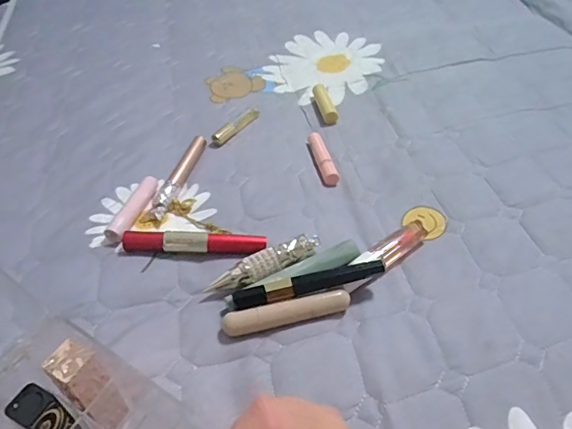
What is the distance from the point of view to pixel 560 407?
33.2cm

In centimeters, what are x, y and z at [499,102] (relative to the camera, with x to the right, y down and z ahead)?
(27.6, -14.4, 60.6)

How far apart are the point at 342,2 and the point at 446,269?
0.58m

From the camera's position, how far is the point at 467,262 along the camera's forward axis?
0.43 meters

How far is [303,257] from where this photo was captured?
413 millimetres

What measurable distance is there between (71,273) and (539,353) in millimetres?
389

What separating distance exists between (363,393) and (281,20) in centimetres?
63.0

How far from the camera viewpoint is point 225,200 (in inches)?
18.99

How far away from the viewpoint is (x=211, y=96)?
618mm

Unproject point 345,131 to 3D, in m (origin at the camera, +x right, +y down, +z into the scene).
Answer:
(0.073, -0.100, 0.569)

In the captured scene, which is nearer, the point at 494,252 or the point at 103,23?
the point at 494,252

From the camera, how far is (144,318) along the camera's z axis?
1.250 feet

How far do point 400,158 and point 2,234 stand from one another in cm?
41.8

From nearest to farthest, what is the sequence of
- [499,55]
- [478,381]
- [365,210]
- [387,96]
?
[478,381], [365,210], [387,96], [499,55]

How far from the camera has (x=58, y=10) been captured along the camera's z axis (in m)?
0.78

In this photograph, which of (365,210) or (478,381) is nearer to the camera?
(478,381)

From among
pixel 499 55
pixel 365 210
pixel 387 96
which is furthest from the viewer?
pixel 499 55

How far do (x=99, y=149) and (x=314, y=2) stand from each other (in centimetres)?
49.7

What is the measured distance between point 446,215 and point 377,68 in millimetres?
295

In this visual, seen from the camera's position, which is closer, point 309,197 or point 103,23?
point 309,197

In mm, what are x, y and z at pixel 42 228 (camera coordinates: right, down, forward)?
(-233, 13, 447)

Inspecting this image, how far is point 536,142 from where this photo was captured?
549 millimetres

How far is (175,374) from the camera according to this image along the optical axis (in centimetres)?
34.9
